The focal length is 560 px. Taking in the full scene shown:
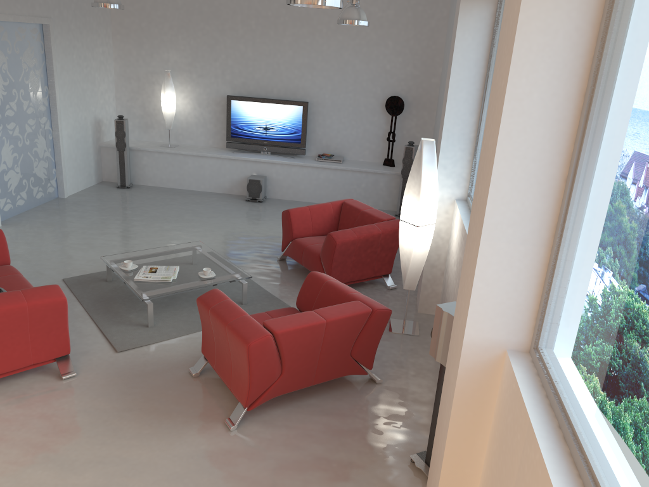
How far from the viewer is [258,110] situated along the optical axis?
9276 millimetres

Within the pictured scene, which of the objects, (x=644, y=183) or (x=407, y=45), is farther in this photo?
(x=407, y=45)

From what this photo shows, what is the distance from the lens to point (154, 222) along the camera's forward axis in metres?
7.76

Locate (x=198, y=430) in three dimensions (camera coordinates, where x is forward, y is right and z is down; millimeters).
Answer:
(3737, -837, 1245)

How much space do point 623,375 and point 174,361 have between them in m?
3.57

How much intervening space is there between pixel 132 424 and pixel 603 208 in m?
3.17

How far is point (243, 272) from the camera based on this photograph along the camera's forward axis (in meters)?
5.56

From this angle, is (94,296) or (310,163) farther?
(310,163)

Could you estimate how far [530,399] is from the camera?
224 cm

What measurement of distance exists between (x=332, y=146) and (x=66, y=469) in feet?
23.3

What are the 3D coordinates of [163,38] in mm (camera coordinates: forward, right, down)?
(9343, -2681, -3398)

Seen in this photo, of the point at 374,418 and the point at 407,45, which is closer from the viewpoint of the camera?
the point at 374,418

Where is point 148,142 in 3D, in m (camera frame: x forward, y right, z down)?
(9.77, -3.06, -1.75)

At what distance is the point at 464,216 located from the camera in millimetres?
4696

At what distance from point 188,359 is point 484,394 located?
2636 mm

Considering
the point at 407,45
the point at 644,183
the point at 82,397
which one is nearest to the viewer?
the point at 644,183

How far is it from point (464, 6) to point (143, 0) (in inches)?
253

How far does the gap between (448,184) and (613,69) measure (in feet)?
10.5

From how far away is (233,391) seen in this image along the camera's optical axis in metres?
3.90

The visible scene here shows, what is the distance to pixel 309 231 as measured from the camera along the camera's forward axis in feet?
21.2

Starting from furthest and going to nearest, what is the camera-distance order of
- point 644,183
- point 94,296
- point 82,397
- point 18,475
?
point 94,296
point 82,397
point 18,475
point 644,183

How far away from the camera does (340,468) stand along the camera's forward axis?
3.49 m

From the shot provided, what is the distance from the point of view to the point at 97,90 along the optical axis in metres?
9.18
